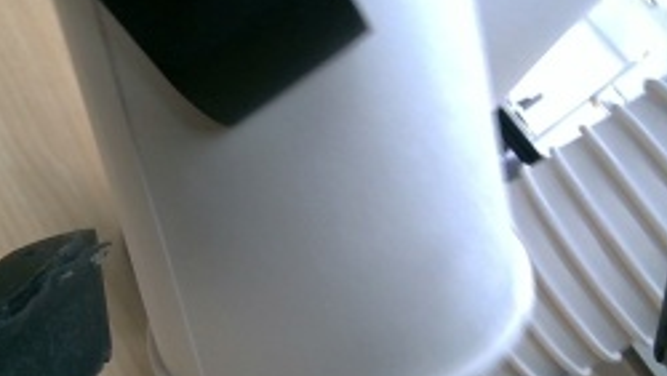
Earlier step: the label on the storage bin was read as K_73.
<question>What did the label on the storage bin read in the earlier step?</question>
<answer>K_73</answer>
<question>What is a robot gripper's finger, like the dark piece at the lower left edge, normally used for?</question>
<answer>It is used to grasp and hold things.</answer>
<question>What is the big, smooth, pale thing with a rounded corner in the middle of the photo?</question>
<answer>It looks like a smooth white or light grey casing or container, but its exact identity isn't clear.</answer>
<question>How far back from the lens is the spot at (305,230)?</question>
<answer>0.085 metres.</answer>
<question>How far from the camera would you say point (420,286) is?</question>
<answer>0.094 metres.</answer>
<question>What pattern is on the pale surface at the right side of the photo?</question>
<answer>Parallel raised ridges</answer>
